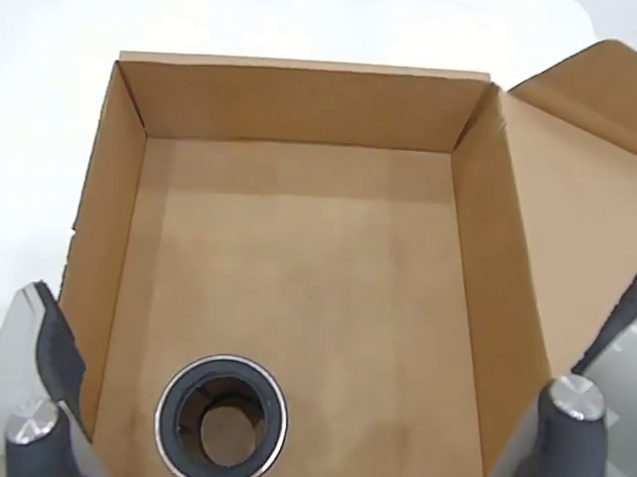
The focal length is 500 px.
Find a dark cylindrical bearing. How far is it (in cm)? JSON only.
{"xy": [225, 390], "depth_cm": 21.5}
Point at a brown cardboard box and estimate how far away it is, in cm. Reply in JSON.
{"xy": [413, 247], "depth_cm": 29.6}
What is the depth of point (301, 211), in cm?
30.0
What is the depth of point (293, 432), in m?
0.251
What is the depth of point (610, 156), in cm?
29.6
